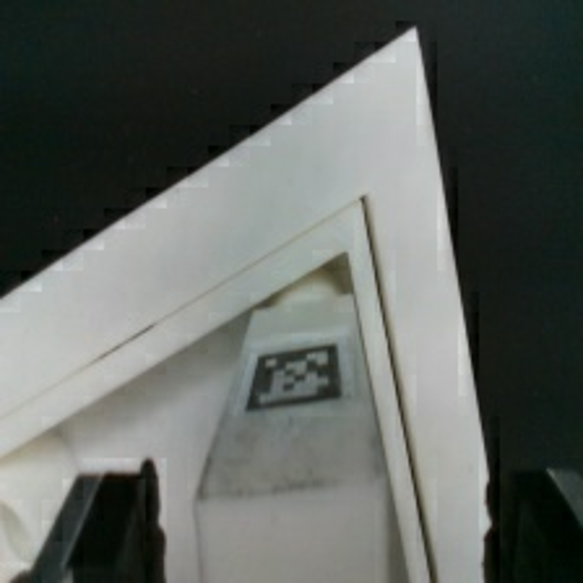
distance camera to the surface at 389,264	12.5 centimeters
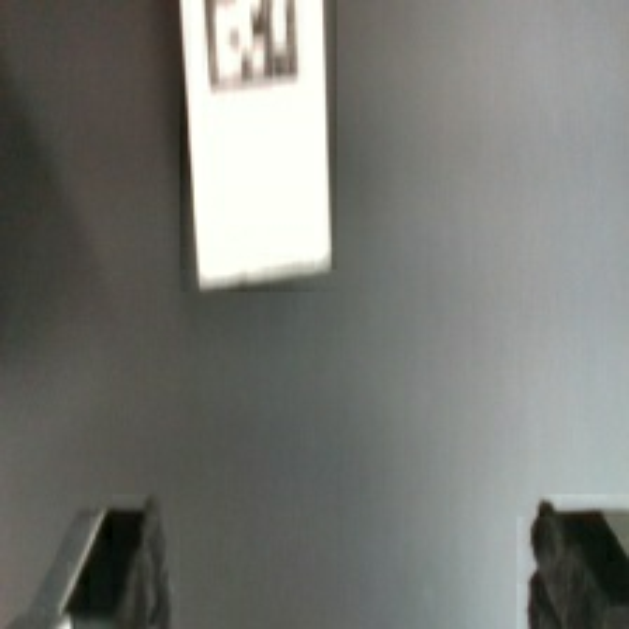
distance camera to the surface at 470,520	14.3 centimeters
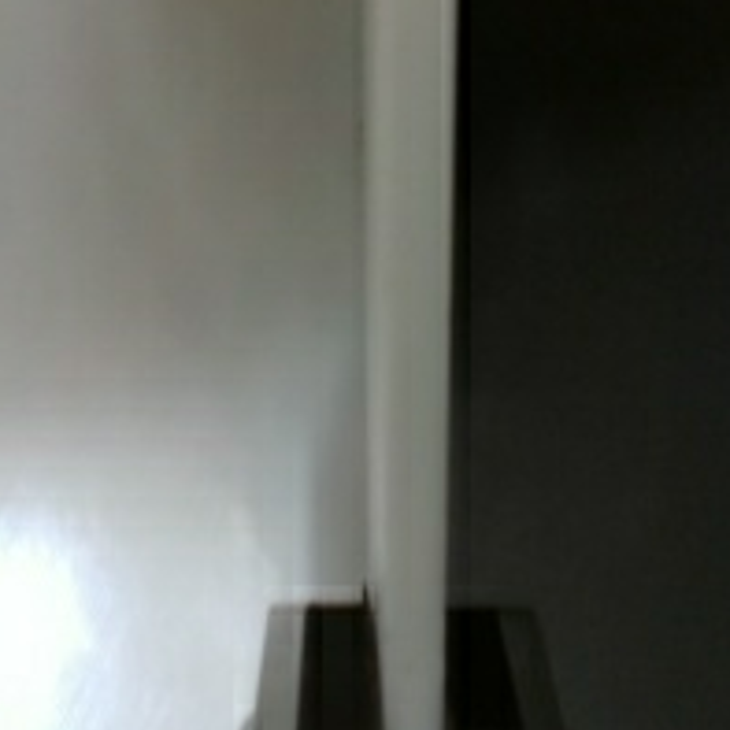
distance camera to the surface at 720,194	10.6 centimeters
